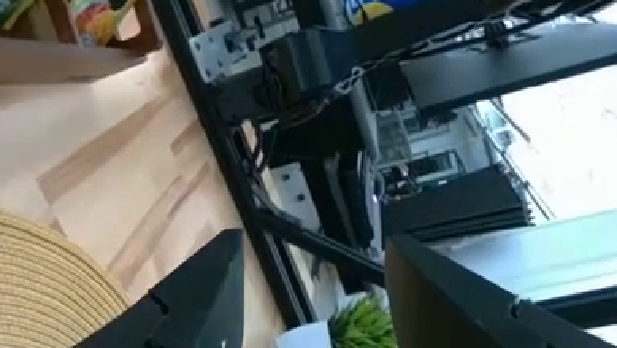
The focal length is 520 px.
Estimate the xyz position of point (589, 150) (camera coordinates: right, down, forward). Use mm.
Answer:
(2242, -193, 4241)

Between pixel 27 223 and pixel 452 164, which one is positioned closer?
pixel 27 223

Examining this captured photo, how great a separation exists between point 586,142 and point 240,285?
4.74 metres

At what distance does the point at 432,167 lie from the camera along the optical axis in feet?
13.88

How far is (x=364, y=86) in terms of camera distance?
1008 mm

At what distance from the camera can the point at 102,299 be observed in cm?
31.9

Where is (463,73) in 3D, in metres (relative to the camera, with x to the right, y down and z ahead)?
(0.281, -0.182, 0.951)

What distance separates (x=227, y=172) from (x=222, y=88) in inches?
3.79

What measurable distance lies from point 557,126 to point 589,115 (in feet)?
0.81

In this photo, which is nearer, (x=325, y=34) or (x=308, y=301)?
(x=325, y=34)

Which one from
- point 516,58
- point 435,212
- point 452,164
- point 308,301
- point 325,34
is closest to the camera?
point 325,34

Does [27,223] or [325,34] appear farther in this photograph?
[325,34]

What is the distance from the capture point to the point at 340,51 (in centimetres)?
52.8

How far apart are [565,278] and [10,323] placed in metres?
4.08

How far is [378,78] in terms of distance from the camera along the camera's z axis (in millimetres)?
1070

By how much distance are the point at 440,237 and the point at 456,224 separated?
151 millimetres

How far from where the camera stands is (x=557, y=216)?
408.5cm

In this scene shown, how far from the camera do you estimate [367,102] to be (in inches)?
39.50

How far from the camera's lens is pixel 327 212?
0.98 m

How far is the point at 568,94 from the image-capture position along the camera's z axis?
4311 mm

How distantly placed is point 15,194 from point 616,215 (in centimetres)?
443.5

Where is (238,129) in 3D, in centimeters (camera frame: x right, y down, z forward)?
(-8.3, -5.2, 60.0)

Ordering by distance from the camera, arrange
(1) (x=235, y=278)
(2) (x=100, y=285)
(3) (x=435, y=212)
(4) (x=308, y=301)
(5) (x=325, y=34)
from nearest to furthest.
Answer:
1. (1) (x=235, y=278)
2. (2) (x=100, y=285)
3. (5) (x=325, y=34)
4. (4) (x=308, y=301)
5. (3) (x=435, y=212)
